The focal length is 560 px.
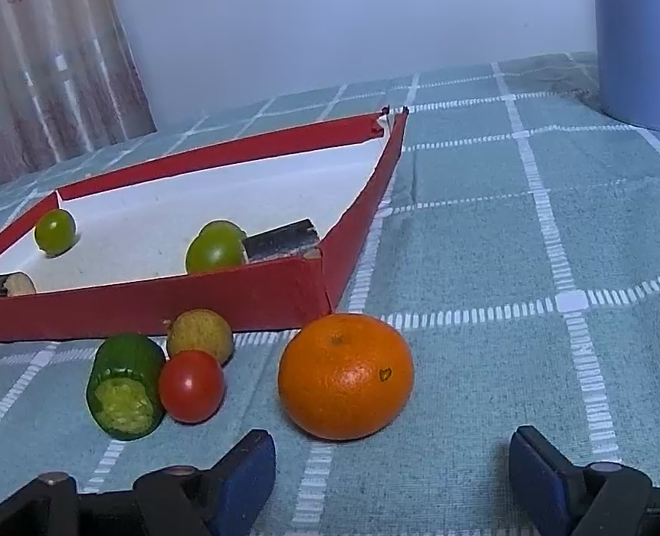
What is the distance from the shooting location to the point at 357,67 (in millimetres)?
1128

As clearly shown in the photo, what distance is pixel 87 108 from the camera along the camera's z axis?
52.64 inches

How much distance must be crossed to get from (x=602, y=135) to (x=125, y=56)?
1.31 meters

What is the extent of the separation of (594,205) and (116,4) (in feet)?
4.55

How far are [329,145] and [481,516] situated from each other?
29.5 centimetres

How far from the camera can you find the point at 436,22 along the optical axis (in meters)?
1.01

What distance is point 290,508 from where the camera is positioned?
0.530 ft

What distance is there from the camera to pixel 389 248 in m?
0.28

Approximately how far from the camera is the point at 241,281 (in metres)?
0.23

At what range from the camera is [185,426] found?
0.679 ft

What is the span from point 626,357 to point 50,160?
135.0 cm

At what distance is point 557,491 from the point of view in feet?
0.29

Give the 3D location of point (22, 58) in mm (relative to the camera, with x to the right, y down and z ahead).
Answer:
(-735, -499, 1156)

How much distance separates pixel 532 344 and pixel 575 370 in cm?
2.2

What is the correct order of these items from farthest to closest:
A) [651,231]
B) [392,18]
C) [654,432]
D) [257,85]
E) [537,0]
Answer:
[257,85], [392,18], [537,0], [651,231], [654,432]

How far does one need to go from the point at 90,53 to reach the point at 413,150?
1.24 metres

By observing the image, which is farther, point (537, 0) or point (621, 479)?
point (537, 0)

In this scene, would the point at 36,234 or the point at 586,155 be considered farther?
the point at 36,234

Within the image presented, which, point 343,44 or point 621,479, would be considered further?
point 343,44

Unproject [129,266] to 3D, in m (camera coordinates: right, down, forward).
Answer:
(-0.127, -0.002, 0.349)

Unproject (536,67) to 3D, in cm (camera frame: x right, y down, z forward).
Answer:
(21.4, -21.7, 55.5)

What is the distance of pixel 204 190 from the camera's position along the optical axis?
0.42 m

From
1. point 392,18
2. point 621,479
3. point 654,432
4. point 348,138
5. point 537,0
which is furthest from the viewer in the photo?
point 392,18
